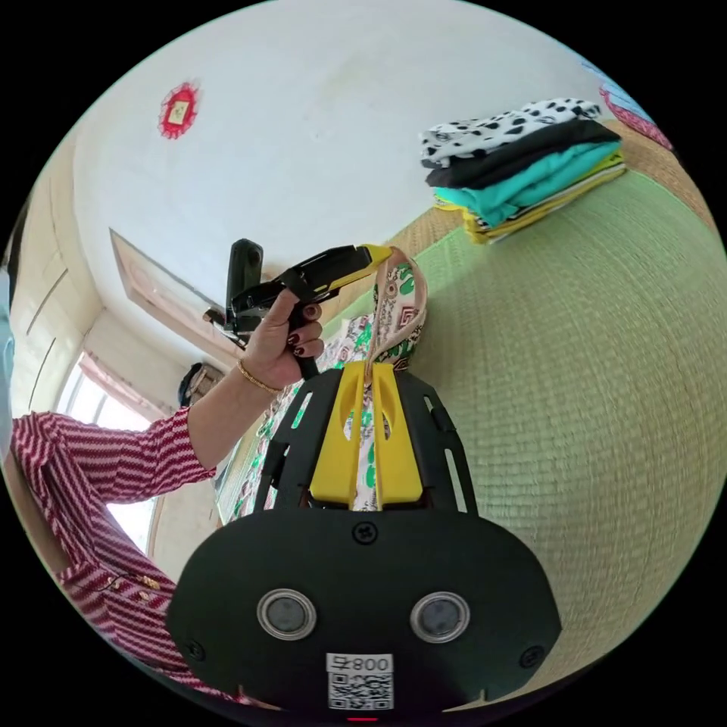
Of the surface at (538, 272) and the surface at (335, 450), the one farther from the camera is the surface at (538, 272).
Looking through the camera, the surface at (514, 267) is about 209 millimetres away.
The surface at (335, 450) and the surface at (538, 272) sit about 273 millimetres from each other.
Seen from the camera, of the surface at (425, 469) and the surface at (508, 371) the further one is the surface at (508, 371).
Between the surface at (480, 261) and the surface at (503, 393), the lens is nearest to the surface at (503, 393).
